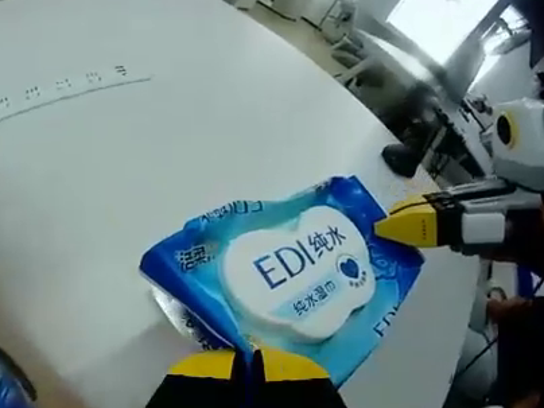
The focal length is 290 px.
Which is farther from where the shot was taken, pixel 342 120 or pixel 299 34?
pixel 299 34

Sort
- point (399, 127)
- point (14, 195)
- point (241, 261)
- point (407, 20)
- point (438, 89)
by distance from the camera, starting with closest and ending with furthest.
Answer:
point (241, 261), point (14, 195), point (438, 89), point (399, 127), point (407, 20)

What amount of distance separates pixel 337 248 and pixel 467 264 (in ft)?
1.458

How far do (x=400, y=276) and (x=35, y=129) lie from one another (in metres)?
0.358

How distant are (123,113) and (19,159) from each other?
4.99 inches

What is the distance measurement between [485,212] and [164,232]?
0.243 metres

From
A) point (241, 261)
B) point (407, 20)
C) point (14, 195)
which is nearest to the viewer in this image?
point (241, 261)

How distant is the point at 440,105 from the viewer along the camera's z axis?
61.5 cm

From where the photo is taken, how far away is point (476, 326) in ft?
2.381

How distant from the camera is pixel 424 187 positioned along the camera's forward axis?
20.09 inches

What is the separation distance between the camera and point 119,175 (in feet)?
0.748

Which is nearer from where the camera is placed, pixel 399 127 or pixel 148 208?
pixel 148 208

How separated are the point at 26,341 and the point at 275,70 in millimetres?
543

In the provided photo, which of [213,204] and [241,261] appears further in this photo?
[213,204]

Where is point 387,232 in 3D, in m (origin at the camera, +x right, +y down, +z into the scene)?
(0.085, 0.020, 0.195)

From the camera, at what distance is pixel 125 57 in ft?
1.108

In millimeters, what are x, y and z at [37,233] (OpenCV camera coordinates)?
(-181, 21, 163)

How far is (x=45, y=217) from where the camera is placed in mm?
173

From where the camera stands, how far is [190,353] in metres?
0.174

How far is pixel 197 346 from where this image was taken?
7.03 inches

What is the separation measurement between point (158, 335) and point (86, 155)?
17.7cm

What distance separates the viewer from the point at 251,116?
0.369m

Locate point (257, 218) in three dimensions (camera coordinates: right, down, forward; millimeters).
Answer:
(-8, 8, 152)
